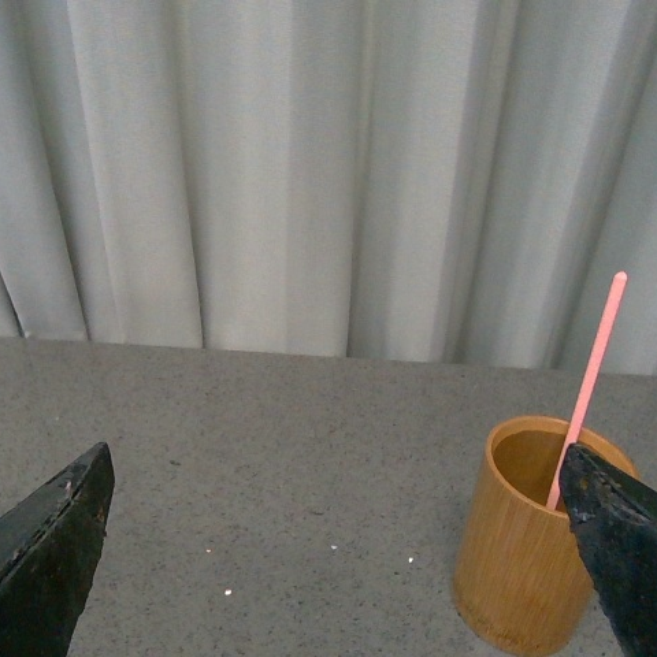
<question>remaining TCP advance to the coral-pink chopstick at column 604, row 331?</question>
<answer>Approx. 0.200 metres.</answer>
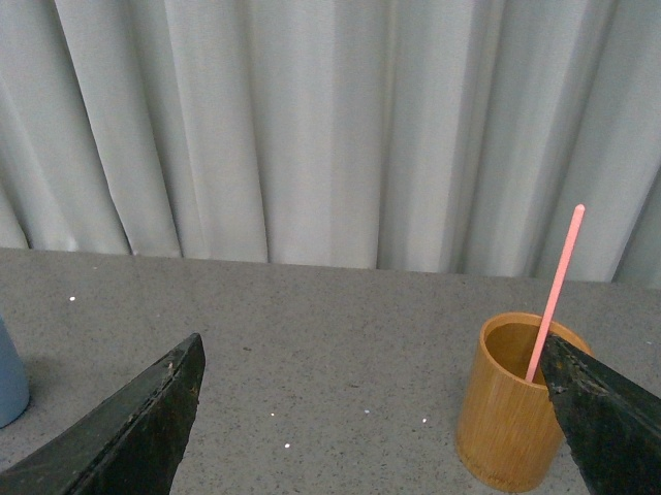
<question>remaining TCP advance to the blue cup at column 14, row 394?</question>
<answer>Approx. 0.197 metres.</answer>
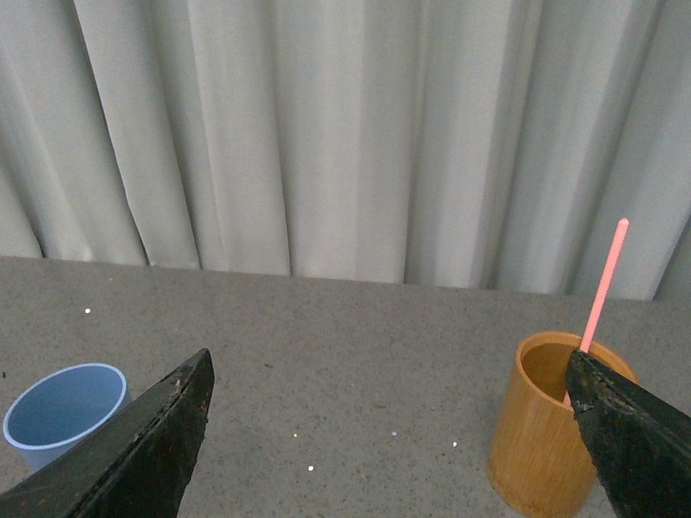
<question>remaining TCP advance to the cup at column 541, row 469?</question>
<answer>Approx. 0.118 metres.</answer>
